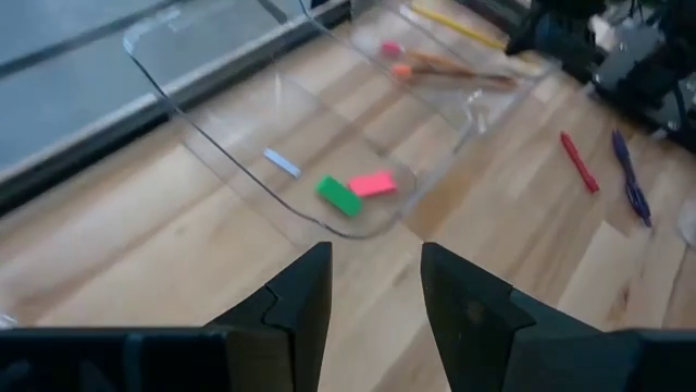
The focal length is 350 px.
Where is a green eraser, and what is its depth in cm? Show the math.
Position in the image: (332, 191)
Endpoints: (319, 180), (359, 211)
Size in pixels = √((359 − 319)² + (211 − 180)²) = 51 px
True size ≈ 5.0 cm
Depth = focal length × true size ÷ size in pixels = 350 × 5.0 ÷ 51 = 34.3 cm
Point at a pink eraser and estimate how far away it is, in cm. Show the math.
Position in the image: (368, 185)
Endpoints: (351, 189), (392, 180)
Size in pixels = √((392 − 351)² + (189 − 180)²) = 42 px
True size ≈ 4.5 cm
Depth = focal length × true size ÷ size in pixels = 350 × 4.5 ÷ 42 = 37.5 cm
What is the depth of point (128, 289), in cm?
28.2
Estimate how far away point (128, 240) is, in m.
0.300
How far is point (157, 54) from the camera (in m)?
0.390
